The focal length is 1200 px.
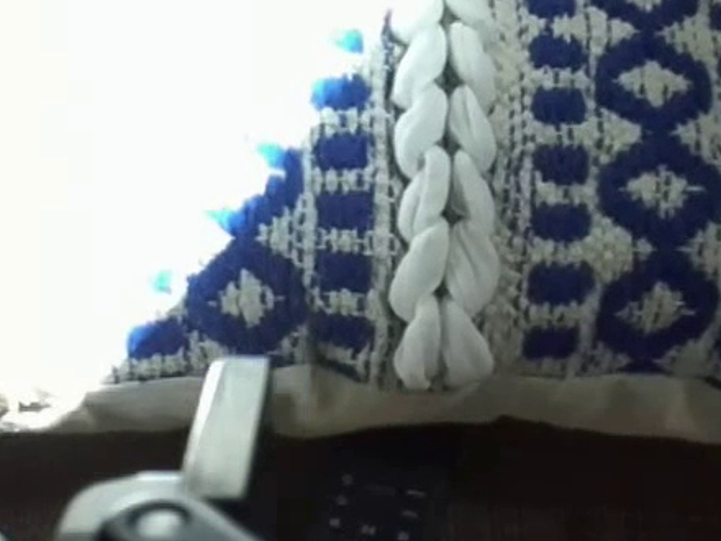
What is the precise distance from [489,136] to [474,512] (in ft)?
0.54

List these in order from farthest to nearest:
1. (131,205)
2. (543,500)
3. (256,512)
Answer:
(543,500) → (131,205) → (256,512)

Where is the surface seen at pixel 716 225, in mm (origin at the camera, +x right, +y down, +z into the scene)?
(111, -14, 373)

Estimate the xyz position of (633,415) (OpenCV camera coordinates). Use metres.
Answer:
(0.090, 0.048, 0.395)

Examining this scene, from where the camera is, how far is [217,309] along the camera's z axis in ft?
1.21

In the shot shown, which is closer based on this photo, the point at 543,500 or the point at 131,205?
the point at 131,205

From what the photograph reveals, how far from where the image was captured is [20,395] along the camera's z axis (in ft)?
1.20

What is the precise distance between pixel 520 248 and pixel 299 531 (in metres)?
0.16

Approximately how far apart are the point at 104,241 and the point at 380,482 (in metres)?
0.16

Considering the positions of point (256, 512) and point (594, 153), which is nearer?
point (256, 512)

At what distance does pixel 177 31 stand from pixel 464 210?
0.11 metres

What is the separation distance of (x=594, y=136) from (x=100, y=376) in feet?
0.56

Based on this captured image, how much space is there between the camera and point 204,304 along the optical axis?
36.8 cm

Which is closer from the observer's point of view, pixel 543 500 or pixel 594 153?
pixel 594 153

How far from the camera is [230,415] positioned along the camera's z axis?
0.454 ft

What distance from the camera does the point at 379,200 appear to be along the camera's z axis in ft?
1.23

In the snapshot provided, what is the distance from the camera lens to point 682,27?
0.41 metres

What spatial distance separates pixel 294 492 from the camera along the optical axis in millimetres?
469

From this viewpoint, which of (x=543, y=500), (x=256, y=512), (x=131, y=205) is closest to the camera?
(x=256, y=512)

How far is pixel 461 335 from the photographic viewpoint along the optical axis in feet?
1.19

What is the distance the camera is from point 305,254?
0.37m

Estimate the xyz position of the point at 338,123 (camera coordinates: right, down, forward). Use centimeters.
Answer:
(-0.7, -4.7, 38.3)

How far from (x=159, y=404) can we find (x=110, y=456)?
0.365 feet
